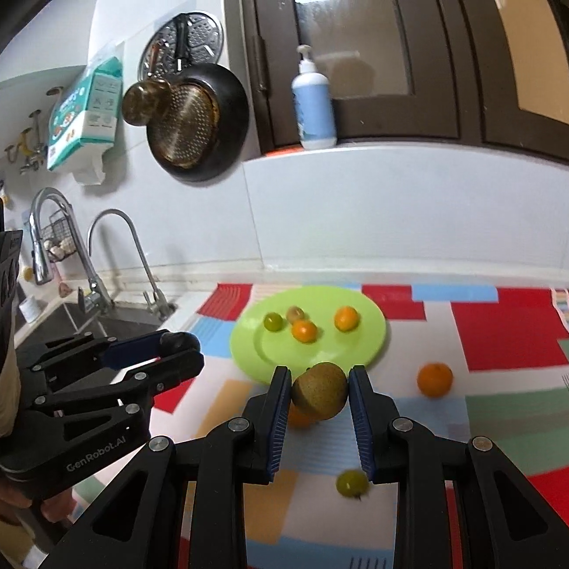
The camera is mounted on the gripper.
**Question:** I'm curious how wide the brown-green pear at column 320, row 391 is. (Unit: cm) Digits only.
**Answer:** 2.5

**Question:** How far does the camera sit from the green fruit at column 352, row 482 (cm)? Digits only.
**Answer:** 18.4

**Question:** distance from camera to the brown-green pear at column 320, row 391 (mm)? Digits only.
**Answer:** 110

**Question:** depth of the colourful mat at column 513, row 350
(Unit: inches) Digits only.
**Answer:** 11.8

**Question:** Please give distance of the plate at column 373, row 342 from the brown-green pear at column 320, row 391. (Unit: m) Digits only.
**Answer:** 0.237

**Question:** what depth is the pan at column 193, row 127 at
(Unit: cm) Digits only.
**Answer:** 33.4

